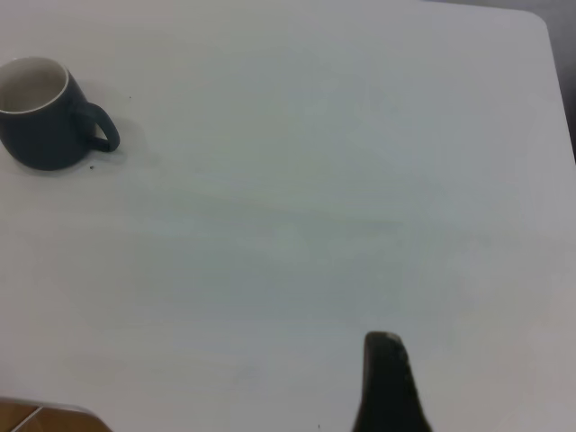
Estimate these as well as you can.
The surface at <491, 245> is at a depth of 51.8 cm.
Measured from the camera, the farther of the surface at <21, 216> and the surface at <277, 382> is the surface at <21, 216>.
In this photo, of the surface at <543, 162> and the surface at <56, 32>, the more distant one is the surface at <56, 32>.
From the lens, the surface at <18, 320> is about 47.7 cm away.
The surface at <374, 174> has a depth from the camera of 55.9 cm.
